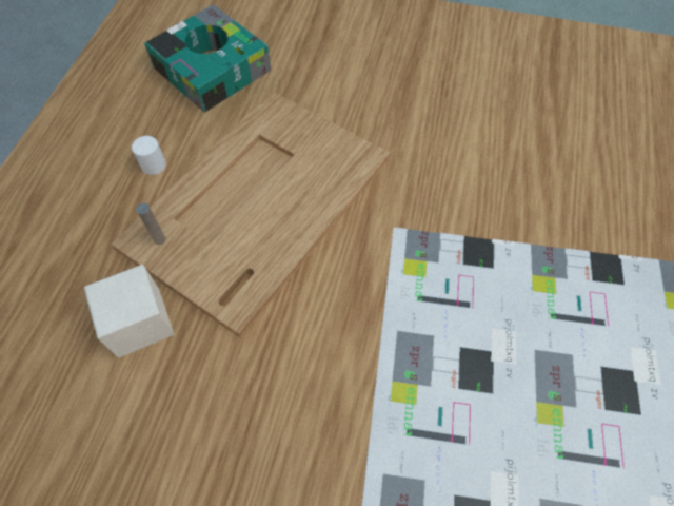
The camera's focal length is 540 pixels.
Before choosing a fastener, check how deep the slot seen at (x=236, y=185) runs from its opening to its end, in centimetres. 0.6 centimetres
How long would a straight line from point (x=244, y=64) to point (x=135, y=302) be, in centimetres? 23.7 centimetres
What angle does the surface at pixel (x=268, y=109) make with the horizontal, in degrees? 0 deg
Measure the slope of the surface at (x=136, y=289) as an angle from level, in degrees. 0 deg
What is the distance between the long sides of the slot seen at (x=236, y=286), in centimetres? 0.7 centimetres
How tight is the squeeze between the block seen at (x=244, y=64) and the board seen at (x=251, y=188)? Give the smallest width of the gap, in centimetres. 2.7 centimetres
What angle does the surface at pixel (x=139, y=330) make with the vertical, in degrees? 0 deg
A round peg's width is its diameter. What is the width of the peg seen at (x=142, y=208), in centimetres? 0.9 centimetres
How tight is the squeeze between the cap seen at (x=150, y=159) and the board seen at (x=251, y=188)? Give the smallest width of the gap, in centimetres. 2.3 centimetres
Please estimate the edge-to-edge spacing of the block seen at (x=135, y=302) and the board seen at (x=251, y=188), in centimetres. 0.5 centimetres
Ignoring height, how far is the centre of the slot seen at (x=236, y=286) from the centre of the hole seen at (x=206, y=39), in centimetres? 23.7 centimetres
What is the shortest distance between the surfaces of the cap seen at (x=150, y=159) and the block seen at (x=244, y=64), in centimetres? 5.7 centimetres
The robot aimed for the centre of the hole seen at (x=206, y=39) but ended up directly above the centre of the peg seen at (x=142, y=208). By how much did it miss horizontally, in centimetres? 19.5 centimetres
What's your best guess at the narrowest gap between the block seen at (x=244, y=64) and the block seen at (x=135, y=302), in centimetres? 17.0 centimetres
